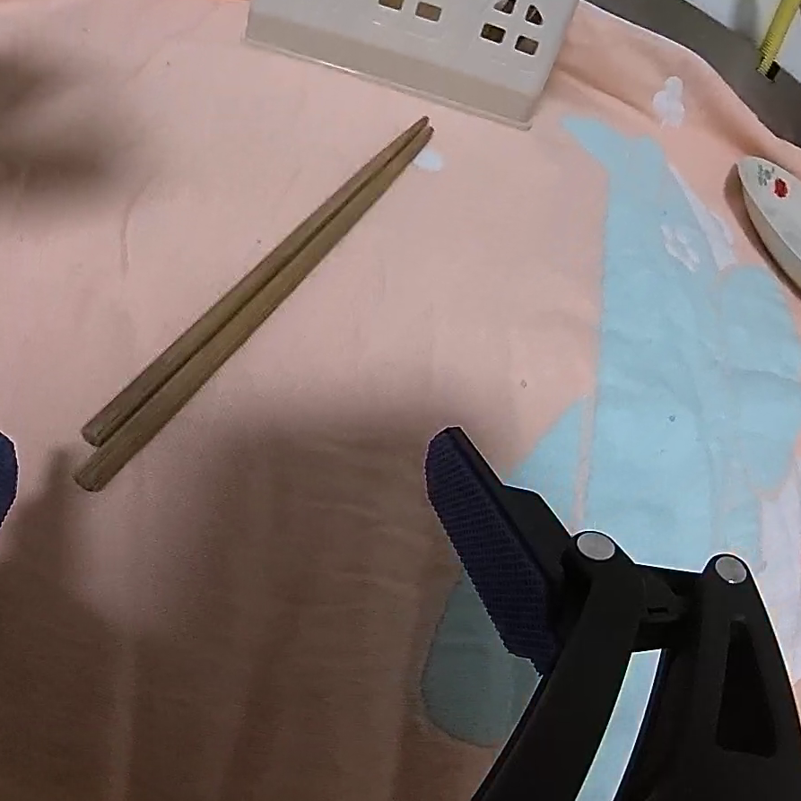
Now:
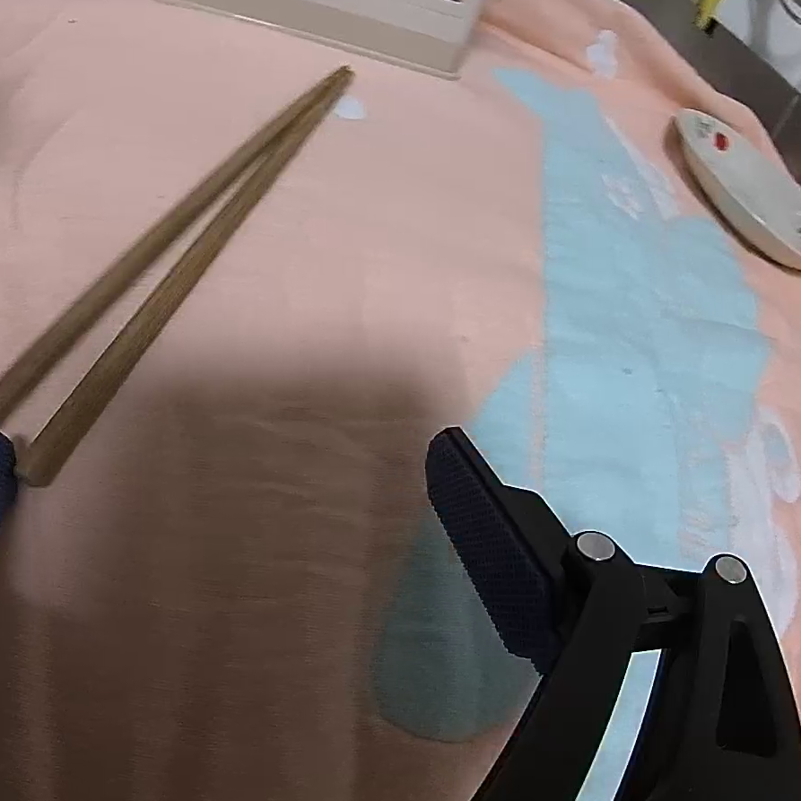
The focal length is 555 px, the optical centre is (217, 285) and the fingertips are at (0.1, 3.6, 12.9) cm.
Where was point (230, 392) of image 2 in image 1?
[303, 424]
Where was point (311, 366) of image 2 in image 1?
[380, 403]
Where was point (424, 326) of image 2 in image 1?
[486, 372]
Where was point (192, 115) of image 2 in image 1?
[284, 162]
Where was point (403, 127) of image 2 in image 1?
[477, 177]
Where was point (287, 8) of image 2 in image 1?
[371, 56]
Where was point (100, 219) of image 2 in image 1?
[203, 261]
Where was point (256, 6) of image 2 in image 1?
[342, 54]
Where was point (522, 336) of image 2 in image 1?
[575, 384]
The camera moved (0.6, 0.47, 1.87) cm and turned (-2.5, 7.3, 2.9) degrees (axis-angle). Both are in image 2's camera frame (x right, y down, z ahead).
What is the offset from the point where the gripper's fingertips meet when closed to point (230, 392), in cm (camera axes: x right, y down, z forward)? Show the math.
In image 1: (303, 424)
Lens distortion: too large to triangulate
Estimated depth ≈ 13.9 cm
Right of the camera = (x − centre x) × depth ÷ focal length = (230 − 217) × 13.9 ÷ 555 = 0.3 cm
Down from the camera = (y − centre y) × depth ÷ focal length = (392 − 285) × 13.9 ÷ 555 = 2.7 cm
Offset = (right, down, depth) − fingertips = (0.3, 2.7, 13.9) − (0.1, 3.6, 12.9) = (0.2, -0.9, 1.0) cm
If I closed now, would that point be between the fingertips? maybe
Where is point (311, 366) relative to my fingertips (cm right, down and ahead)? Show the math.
In image 1: (380, 403)
Lens distortion: small
Corrected for the turn = (380, 403) rotated by (2.5, -7.3, -2.9) degrees = (310, 369)
Disparity in y = 369 − 366 = 3 px, too small to triangulate
Estimated depth ≈ 14.7 cm
Right of the camera = (x − centre x) × depth ÷ focal length = (311 − 217) × 14.7 ÷ 555 = 2.5 cm
Down from the camera = (y − centre y) × depth ÷ focal length = (366 − 285) × 14.7 ÷ 555 = 2.1 cm
Offset = (right, down, depth) − fingertips = (2.5, 2.1, 14.7) − (0.1, 3.6, 12.9) = (2.4, -1.5, 1.8) cm
If I closed now, would that point be between the fingertips? no
